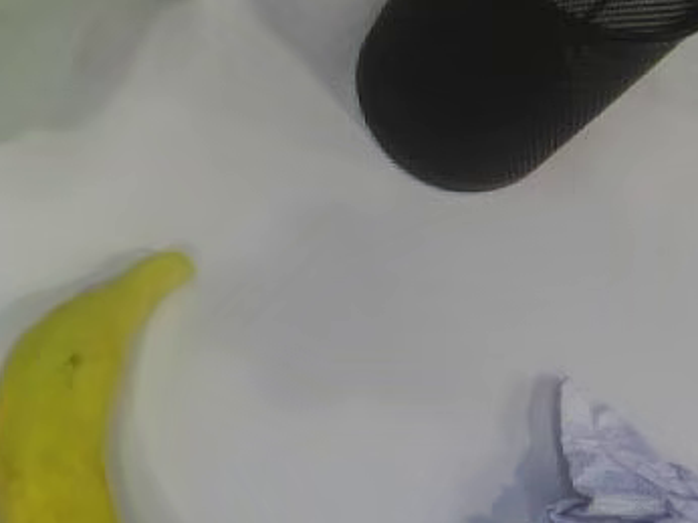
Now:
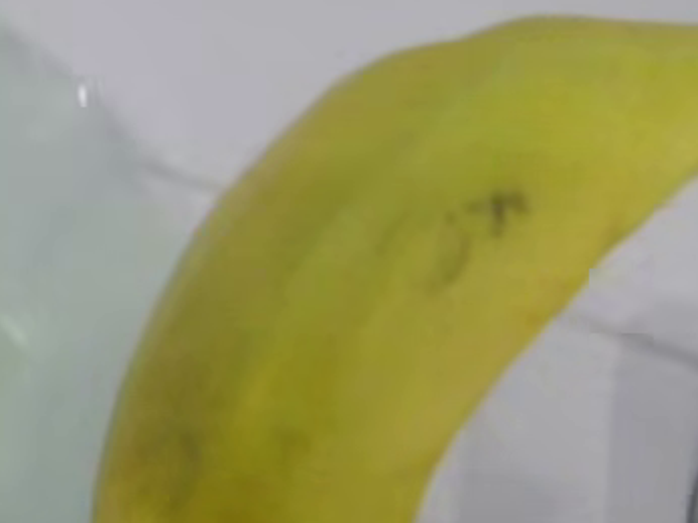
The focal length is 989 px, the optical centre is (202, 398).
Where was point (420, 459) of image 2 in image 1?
moved
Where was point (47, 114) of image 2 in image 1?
out of view
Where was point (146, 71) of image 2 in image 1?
out of view
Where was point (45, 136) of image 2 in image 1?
out of view
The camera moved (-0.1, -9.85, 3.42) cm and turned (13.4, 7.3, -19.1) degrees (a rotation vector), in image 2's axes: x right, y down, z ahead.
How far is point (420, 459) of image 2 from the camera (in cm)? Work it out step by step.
In image 1: it moved, so can't triangulate
Depth by eye ≈ 9.1 cm
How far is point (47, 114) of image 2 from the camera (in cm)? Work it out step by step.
In image 1: out of view, so can't triangulate
Depth by eye ≈ 32.4 cm
